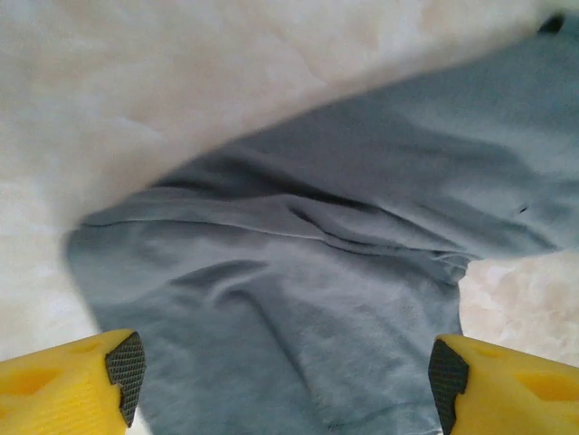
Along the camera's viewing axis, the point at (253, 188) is 7.1in out.
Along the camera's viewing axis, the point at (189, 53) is 6.8in out.
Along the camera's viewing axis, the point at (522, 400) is 2.4in out.
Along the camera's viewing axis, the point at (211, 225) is 6.3in out.
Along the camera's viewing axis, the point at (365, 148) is 7.8in out.
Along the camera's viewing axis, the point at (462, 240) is 8.0in out.
